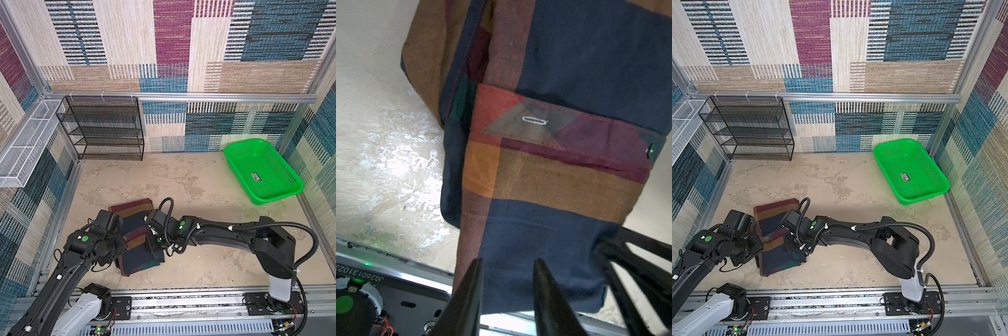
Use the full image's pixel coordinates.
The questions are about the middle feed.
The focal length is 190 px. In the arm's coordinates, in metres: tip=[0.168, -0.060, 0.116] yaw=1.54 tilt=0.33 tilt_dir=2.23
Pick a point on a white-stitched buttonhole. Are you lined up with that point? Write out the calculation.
White-stitched buttonhole: pixel (534, 120)
Spot straight below the gripper: (489, 218)
Error right in the picture ≈ 0.034 m
Error up in the picture ≈ 0.066 m
Picture right, in the arm's axes = (cos(yaw), sin(yaw)) = (cos(1.54), sin(1.54)) = (0.031, 1.000)
Picture up, in the arm's axes = (-sin(yaw), cos(yaw)) = (-1.000, 0.031)
Move = error right × picture right + error up × picture up = 0.034 × (0.031, 1.000) + 0.066 × (-1.000, 0.031) = (-0.065, 0.036) m
Target = tip + move = (0.168, -0.060) + (-0.065, 0.036) = (0.103, -0.024) m
Distance to move = √((-0.065)² + 0.036²) = 0.074 m
Lined up (within 0.02 m)? 0.074 ≥ 0.02, so no
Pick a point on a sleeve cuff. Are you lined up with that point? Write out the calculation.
Sleeve cuff: pixel (566, 128)
Spot straight below the gripper: (489, 218)
Error right in the picture ≈ 0.059 m
Error up in the picture ≈ 0.061 m
Picture right, in the arm's axes = (cos(yaw), sin(yaw)) = (cos(1.54), sin(1.54)) = (0.031, 1.000)
Picture up, in the arm's axes = (-sin(yaw), cos(yaw)) = (-1.000, 0.031)
Move = error right × picture right + error up × picture up = 0.059 × (0.031, 1.000) + 0.061 × (-1.000, 0.031) = (-0.059, 0.061) m
Target = tip + move = (0.168, -0.060) + (-0.059, 0.061) = (0.109, 0.001) m
Distance to move = √((-0.059)² + 0.061²) = 0.085 m
Lined up (within 0.02 m)? 0.085 ≥ 0.02, so no
